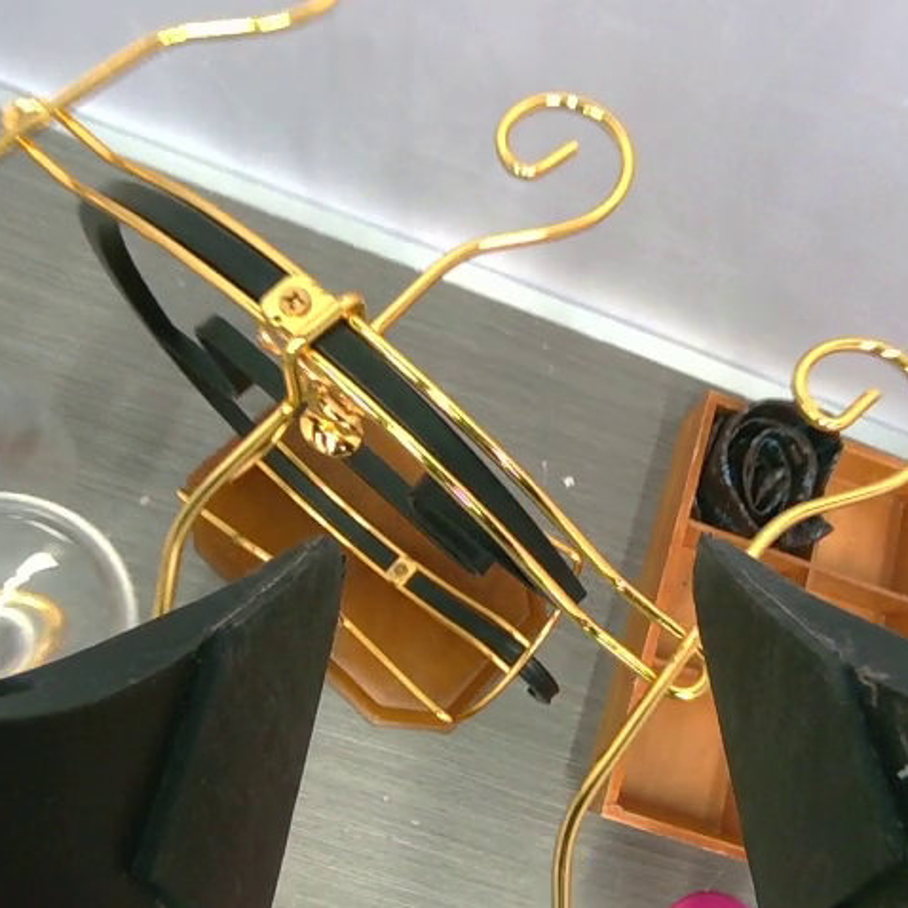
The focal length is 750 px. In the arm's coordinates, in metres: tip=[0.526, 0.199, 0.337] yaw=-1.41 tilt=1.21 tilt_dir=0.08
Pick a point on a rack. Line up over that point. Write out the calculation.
Rack: pixel (874, 568)
Spot straight below the gripper: (423, 662)
Gap right in the picture ≈ 0.305 m
Gap up in the picture ≈ 0.065 m
Picture right, in the arm's axes = (cos(yaw), sin(yaw)) = (cos(-1.41), sin(-1.41)) = (0.160, -0.987)
Picture up, in the arm's axes = (-sin(yaw), cos(yaw)) = (0.987, 0.160)
Move = gap right · picture right + gap up · picture up = 0.305 · (0.160, -0.987) + 0.065 · (0.987, 0.160) = (0.113, -0.291) m
Goal = tip + move = (0.526, 0.199) + (0.113, -0.291) = (0.639, -0.092) m
Distance to move = √(0.113² + (-0.291)²) = 0.312 m
Lined up before the move (within 0.02 m)? 0.312 ≥ 0.02, so no
